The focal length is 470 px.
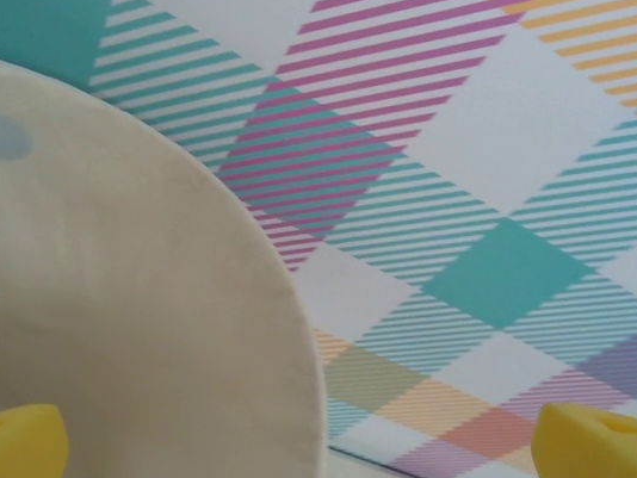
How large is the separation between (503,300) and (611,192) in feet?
0.36

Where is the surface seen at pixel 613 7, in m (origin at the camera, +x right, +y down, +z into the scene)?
(0.138, -0.108, 0.227)

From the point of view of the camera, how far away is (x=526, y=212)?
12.17 inches

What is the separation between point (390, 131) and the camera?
0.903 ft

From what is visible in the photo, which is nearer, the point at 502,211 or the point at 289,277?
the point at 289,277

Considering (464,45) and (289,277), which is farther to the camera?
(464,45)

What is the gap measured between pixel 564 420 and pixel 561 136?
0.745 feet

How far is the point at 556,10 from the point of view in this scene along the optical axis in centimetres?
22.9

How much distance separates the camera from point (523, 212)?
30.9cm

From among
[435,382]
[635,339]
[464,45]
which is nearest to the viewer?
[464,45]

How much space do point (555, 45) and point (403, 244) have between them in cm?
14.9

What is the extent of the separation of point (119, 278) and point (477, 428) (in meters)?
0.41

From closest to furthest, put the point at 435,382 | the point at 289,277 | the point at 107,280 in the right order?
1. the point at 289,277
2. the point at 107,280
3. the point at 435,382

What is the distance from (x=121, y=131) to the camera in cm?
24.3

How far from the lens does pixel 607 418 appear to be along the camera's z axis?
0.08 metres

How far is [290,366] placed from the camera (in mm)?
199

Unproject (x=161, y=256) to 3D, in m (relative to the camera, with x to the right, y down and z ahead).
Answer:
(-0.092, 0.010, 0.269)

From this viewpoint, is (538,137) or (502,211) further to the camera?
(502,211)

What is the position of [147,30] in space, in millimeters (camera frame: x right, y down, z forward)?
(-89, -109, 241)

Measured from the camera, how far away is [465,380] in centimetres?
44.3

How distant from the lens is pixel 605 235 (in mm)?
319

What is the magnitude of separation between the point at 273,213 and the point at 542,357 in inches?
10.67
